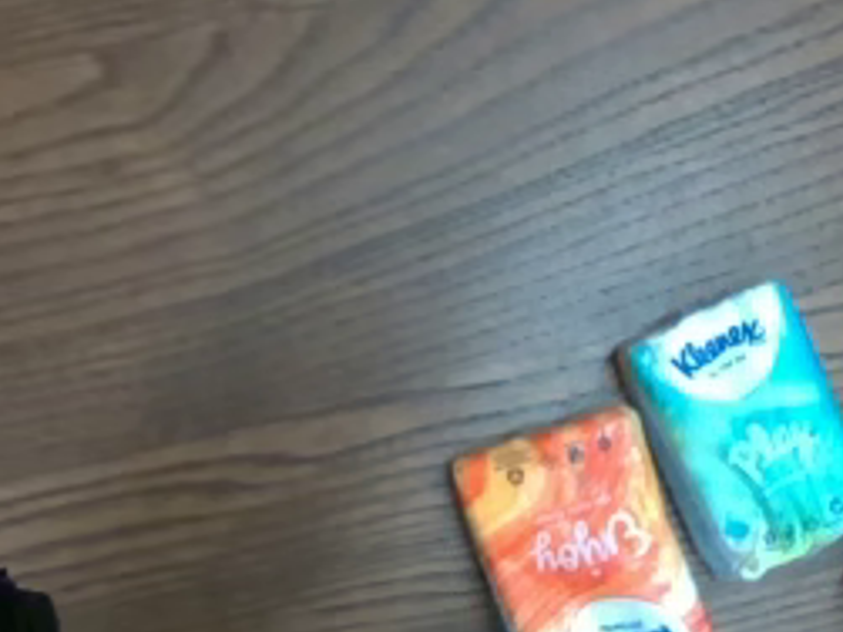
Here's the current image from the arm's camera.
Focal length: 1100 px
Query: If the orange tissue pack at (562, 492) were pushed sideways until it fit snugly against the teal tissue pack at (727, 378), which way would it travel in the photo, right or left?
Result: Right
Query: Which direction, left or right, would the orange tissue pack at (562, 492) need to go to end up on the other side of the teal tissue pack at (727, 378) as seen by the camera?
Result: Right
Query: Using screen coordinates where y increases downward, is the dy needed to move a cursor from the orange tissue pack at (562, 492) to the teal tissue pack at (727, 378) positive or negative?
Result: Negative
